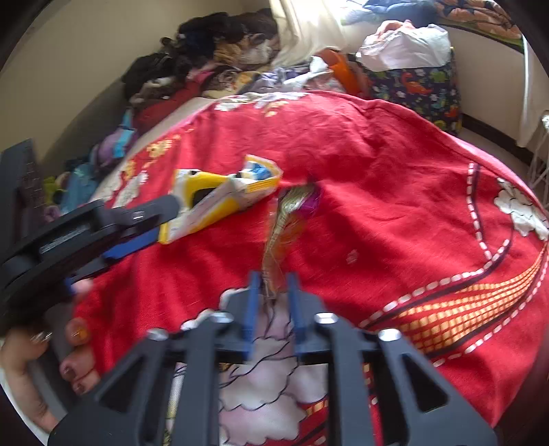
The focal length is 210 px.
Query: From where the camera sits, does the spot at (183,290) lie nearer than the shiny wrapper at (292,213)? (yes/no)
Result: No.
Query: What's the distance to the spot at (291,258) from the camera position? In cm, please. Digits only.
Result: 13.7
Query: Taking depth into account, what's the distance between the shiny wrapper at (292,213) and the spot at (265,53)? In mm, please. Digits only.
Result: 1591
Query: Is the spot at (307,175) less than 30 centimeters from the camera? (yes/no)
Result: Yes.
